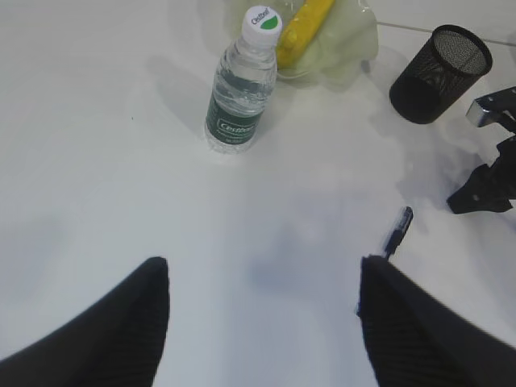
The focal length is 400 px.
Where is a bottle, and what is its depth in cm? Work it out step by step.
Location: (240, 84)
Opposite edges: (216, 68), (273, 89)
Size in pixels = sqrt((273 - 216)^2 + (89 - 68)^2) = 61 px
Real size ≈ 5.7 cm
Distance = focal length * real size / size in pixels = 400 * 5.7 / 61 = 37.4 cm
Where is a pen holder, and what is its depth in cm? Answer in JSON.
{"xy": [440, 72], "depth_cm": 48.0}
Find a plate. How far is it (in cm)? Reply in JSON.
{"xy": [346, 48], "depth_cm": 55.3}
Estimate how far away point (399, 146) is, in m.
0.53
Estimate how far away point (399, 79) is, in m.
0.55
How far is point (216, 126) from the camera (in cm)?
41.6
